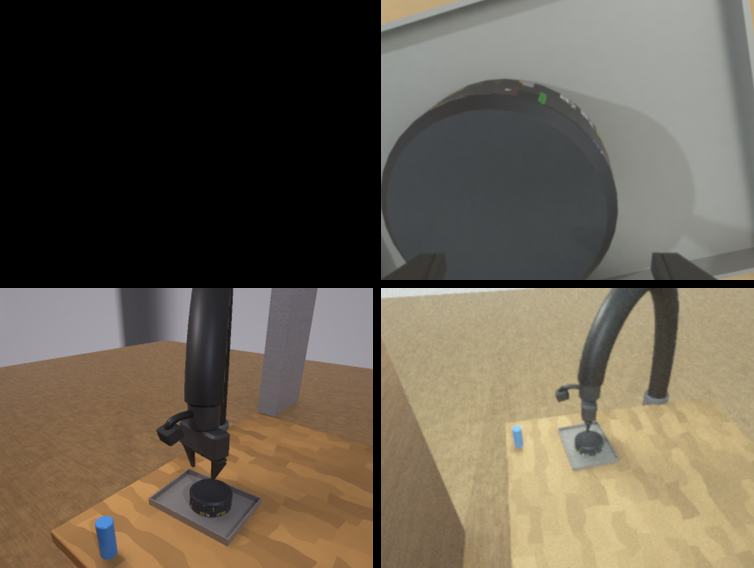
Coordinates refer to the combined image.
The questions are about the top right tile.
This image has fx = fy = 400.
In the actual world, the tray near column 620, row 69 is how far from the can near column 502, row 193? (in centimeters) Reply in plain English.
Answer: Straight-line distance, the tray near column 620, row 69 to the can near column 502, row 193: 6.6 cm.
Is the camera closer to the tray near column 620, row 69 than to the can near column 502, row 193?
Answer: no
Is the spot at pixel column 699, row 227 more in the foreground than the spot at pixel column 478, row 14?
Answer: no
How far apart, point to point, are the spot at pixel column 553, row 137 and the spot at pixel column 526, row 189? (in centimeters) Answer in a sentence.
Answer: The Euclidean distance from the spot at pixel column 553, row 137 to the spot at pixel column 526, row 189 measures 2.1 cm.
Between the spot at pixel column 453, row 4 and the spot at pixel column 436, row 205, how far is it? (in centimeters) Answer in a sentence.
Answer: As the crow flies, the spot at pixel column 436, row 205 to the spot at pixel column 453, row 4 is 6.9 cm.
